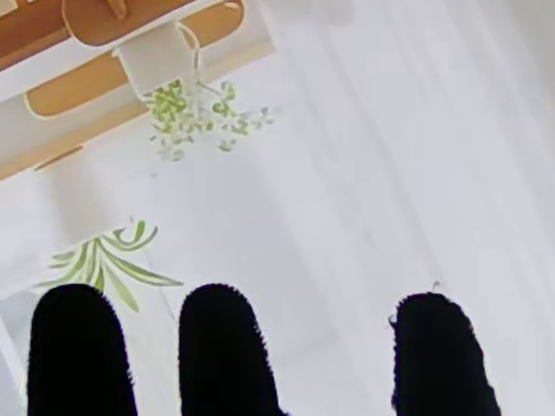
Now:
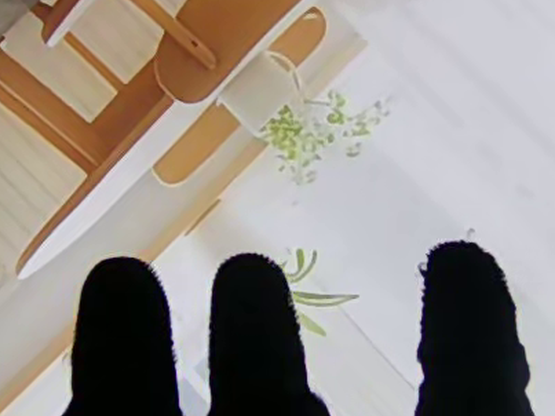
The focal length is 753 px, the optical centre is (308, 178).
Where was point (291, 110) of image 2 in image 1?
[181, 86]
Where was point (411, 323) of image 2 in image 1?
hidden
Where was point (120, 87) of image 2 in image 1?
[22, 3]
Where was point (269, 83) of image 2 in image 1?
[169, 53]
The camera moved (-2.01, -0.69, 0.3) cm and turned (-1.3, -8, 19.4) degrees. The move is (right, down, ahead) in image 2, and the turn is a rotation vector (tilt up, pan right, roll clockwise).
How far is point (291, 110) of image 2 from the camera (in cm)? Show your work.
In image 1: (181, 86)
Lens distortion: small
Corrected for the turn = (181, 86) rotated by (1.3, 8, -19.4) degrees = (259, 100)
Disparity in x = 259 - 291 = -32 px
Pixels from centre = 259 - 308 = -49 px
Depth = (focal length * move right - pixels from centre * move ahead) / disparity = (753 * (-2.01) - (-49) * 0.3) / (-32) = (-1513.53 - (-14.7)) / (-32) = -1498.83 / (-32) = 46.8 cm
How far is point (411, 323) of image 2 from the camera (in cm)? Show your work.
In image 1: hidden, so can't triangulate
Estimated depth: about 45.4 cm
